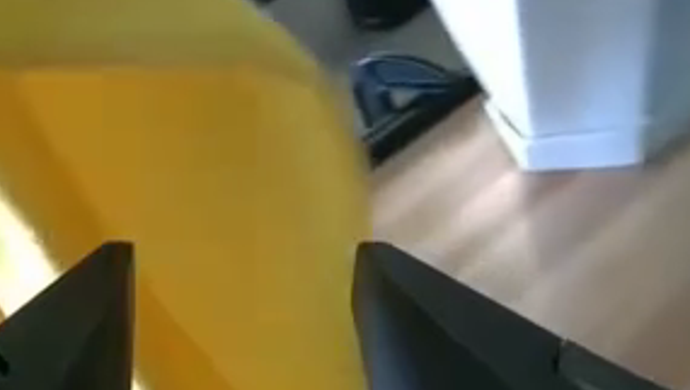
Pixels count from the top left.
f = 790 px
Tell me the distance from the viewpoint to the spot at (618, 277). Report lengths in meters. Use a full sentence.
In camera coordinates, the spot at (618, 277) has a depth of 0.428m.
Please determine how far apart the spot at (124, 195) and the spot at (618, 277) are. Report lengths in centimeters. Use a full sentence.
The straight-line distance between the spot at (124, 195) and the spot at (618, 277) is 34.6cm.
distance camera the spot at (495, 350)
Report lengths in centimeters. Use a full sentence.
From where the picture was taken, the spot at (495, 350) is about 7.9cm away.
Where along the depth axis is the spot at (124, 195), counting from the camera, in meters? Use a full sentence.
The spot at (124, 195) is at a depth of 0.129m.
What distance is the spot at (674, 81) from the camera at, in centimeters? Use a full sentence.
The spot at (674, 81) is at a depth of 48.4cm.
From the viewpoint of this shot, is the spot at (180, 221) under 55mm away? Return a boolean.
false
